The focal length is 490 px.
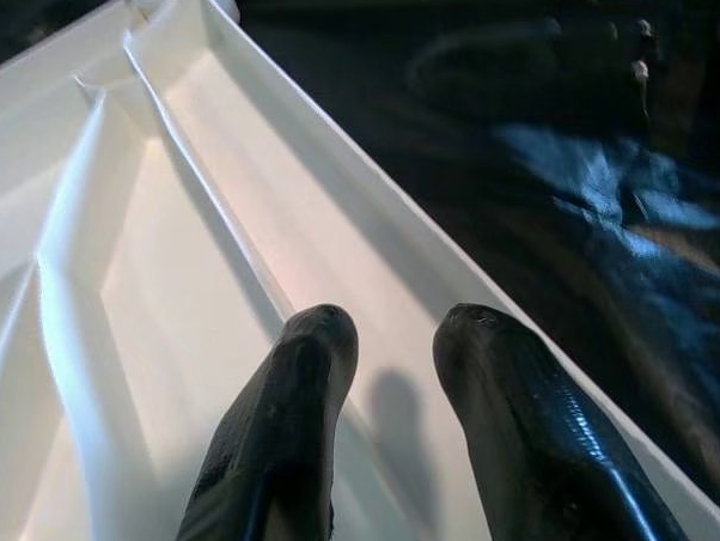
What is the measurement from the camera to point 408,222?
148 mm

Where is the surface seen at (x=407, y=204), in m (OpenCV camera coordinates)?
(0.014, -0.020, 0.145)

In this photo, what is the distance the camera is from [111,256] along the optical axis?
7.38 inches

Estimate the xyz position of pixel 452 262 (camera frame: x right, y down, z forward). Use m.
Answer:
(0.026, -0.002, 0.136)

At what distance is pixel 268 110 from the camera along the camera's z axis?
20.4 centimetres

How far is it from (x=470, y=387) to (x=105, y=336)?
133 mm

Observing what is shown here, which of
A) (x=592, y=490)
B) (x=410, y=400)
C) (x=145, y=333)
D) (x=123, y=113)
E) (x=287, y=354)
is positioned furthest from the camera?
(x=123, y=113)

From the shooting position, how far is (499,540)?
0.233 ft

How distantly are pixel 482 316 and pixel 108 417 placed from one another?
0.382ft

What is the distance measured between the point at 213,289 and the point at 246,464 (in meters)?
0.117

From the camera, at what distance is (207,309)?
0.540 feet

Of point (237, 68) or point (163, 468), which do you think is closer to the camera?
point (163, 468)

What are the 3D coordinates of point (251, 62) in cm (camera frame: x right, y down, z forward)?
(-4.8, -9.1, 21.1)

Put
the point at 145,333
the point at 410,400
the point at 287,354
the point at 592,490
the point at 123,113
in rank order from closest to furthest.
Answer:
the point at 592,490
the point at 287,354
the point at 410,400
the point at 145,333
the point at 123,113

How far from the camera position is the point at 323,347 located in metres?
0.078

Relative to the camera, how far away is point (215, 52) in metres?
0.236

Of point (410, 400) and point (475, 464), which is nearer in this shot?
point (475, 464)

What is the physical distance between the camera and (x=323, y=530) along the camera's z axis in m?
0.066

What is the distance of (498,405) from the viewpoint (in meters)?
0.071

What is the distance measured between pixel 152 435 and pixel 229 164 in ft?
0.349

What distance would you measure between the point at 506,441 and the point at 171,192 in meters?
0.173

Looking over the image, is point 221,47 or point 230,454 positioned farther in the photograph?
point 221,47
